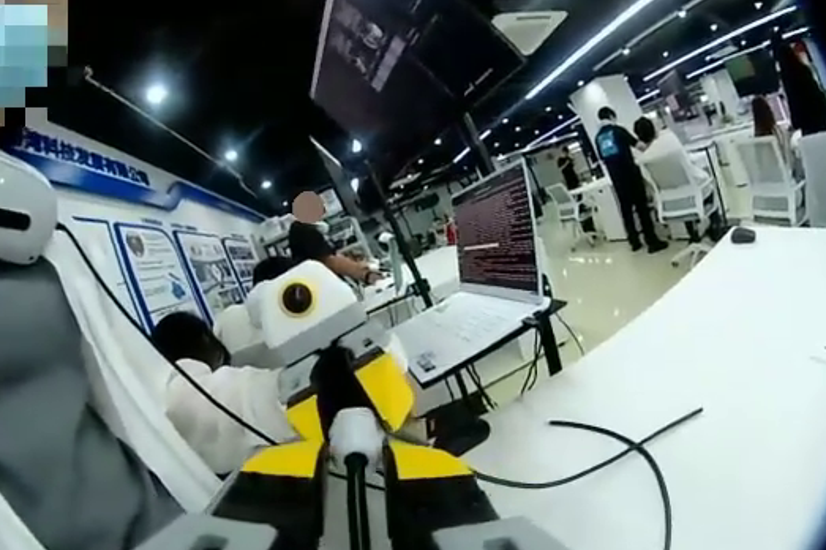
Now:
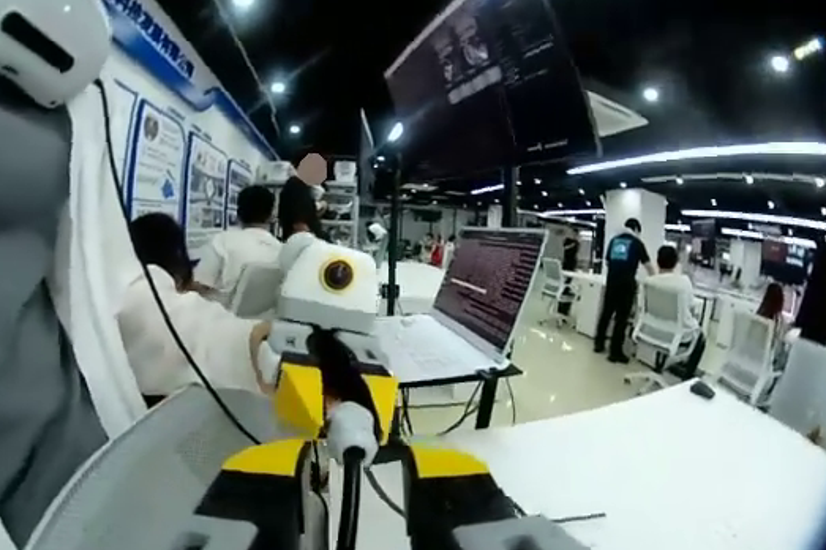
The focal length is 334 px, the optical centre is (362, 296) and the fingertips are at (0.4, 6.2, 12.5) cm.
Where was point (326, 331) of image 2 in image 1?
[329, 348]
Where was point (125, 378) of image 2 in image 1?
[195, 465]
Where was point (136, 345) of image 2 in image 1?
[194, 433]
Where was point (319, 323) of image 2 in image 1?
[318, 346]
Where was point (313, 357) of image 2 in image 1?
[314, 385]
